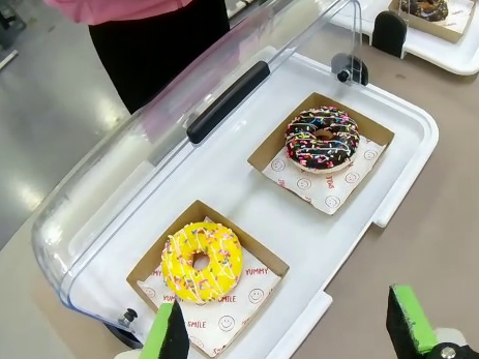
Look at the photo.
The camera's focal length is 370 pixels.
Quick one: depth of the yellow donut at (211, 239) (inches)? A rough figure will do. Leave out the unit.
16
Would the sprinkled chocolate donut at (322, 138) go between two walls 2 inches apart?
No.
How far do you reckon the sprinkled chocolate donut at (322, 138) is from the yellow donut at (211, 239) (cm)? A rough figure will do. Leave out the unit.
18
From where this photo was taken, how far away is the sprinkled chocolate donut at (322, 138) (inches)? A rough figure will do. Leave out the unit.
18
